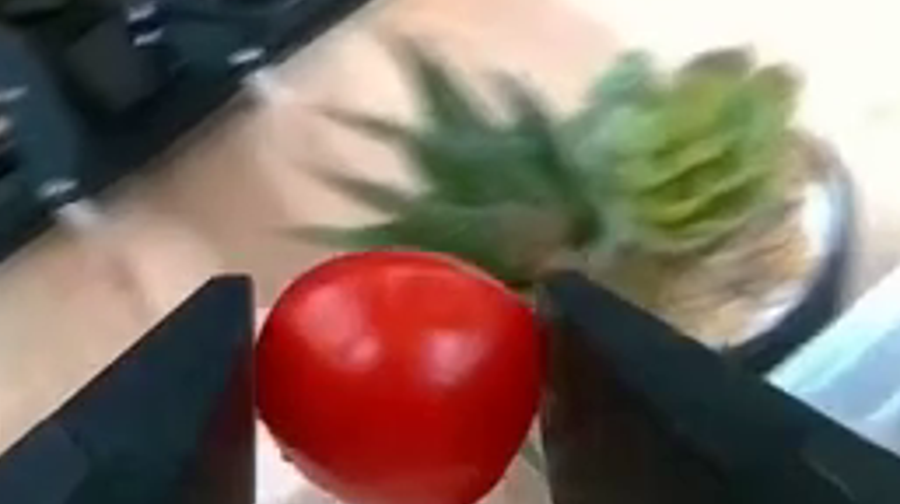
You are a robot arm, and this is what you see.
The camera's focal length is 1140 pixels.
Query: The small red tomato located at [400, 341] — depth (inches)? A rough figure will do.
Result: Roughly 4 in
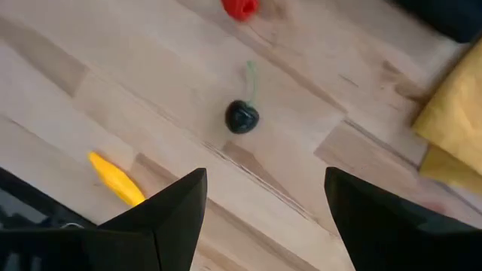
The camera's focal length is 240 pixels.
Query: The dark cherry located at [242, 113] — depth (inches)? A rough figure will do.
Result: Roughly 7 in
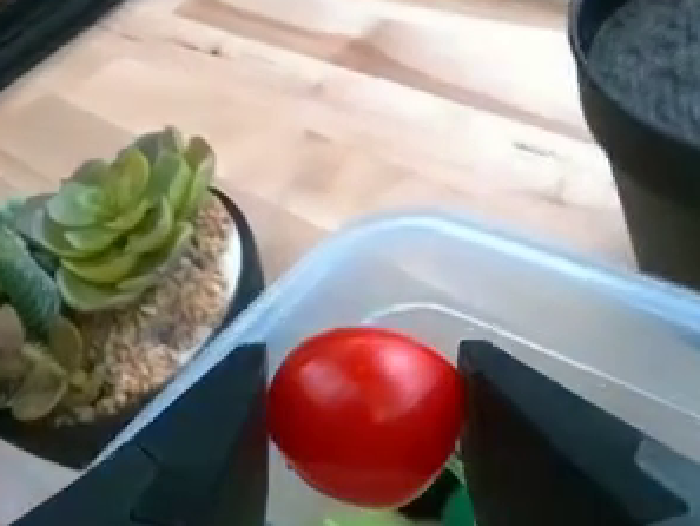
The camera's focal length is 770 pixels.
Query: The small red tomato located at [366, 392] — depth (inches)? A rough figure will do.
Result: Roughly 4 in
